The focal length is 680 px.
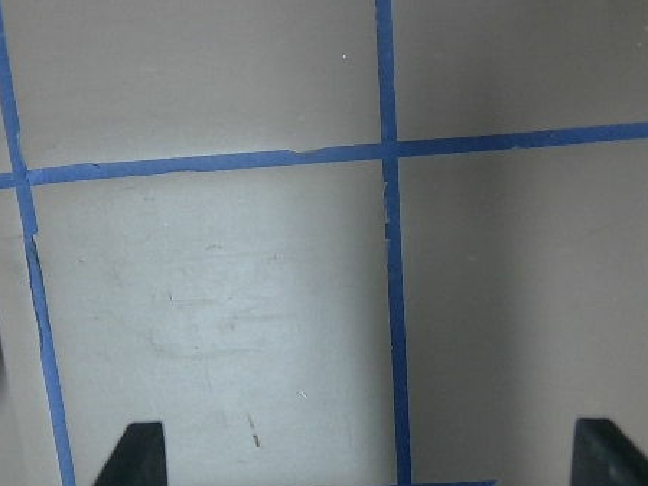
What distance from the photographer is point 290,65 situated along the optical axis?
0.429m

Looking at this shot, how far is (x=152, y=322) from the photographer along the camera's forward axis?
1.508ft

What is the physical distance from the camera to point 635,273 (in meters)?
0.445

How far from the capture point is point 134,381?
467 mm

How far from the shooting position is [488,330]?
45.5cm

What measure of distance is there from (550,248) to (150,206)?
10.40 inches

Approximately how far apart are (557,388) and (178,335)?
263 millimetres

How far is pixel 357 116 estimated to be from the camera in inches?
17.04

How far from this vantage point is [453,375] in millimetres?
461

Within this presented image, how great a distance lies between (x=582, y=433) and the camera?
5.39 inches

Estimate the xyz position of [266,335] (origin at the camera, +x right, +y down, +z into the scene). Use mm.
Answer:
(-39, 63, 459)

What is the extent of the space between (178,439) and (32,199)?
0.192 m

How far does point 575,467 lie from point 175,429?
37.6 centimetres

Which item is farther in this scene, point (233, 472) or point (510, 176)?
point (233, 472)

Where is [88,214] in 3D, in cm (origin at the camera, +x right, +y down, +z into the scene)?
(-15.6, -1.9, 44.8)

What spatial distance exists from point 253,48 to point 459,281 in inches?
7.91

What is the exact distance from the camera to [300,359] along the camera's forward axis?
46.2 centimetres

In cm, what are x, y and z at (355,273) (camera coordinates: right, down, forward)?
(2.1, 2.0, 45.1)

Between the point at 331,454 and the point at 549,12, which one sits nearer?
the point at 549,12

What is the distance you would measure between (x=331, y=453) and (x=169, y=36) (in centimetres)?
30.0

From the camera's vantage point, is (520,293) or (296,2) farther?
(520,293)
